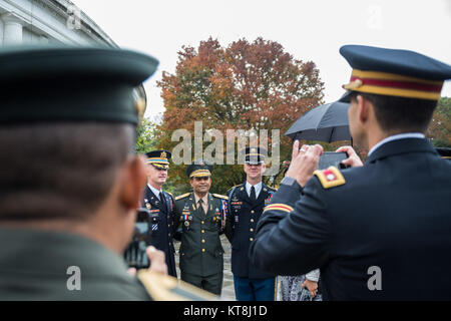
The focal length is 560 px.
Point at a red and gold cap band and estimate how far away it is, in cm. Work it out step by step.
Location: (394, 85)
Endpoints: (344, 84), (441, 90)
Span in pixels = sqrt((441 - 344)^2 + (90 - 84)^2) = 97 px
Actual span ≈ 21.8 cm
Distance = focal length * actual span / span in pixels = 560 * 21.8 / 97 = 125.9 cm
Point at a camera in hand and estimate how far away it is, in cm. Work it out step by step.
Location: (140, 240)
Endpoints: (134, 267), (147, 210)
Span in pixels = sqrt((147 - 134)^2 + (267 - 210)^2) = 58 px
Actual span ≈ 12.5 cm
Distance = focal length * actual span / span in pixels = 560 * 12.5 / 58 = 120.7 cm
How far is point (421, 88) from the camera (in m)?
1.252
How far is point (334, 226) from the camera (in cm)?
122.5
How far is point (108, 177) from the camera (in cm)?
104.4
